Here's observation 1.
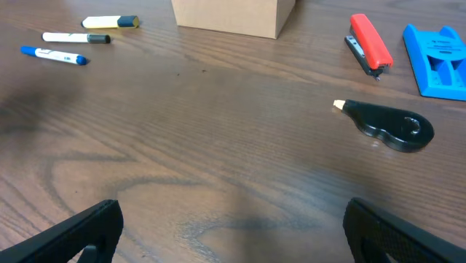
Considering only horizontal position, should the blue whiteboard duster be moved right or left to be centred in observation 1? left
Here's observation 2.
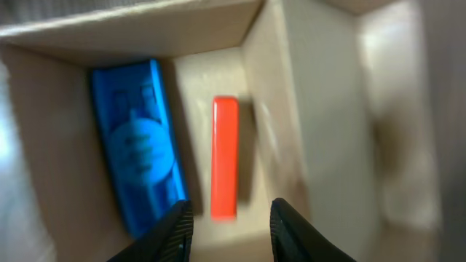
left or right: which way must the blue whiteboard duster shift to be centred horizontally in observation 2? right
